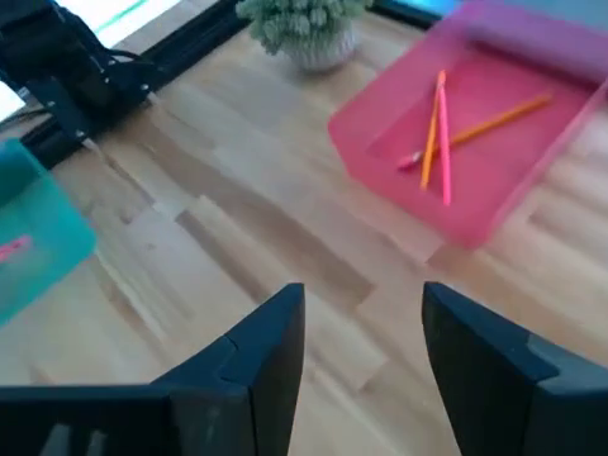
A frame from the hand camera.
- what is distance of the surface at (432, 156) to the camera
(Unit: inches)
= 17.0
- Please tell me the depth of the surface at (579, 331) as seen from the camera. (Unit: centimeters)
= 30.9
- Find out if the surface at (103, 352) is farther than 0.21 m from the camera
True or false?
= true
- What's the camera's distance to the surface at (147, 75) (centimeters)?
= 60.7
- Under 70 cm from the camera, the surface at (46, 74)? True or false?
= true
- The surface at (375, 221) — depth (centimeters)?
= 40.7
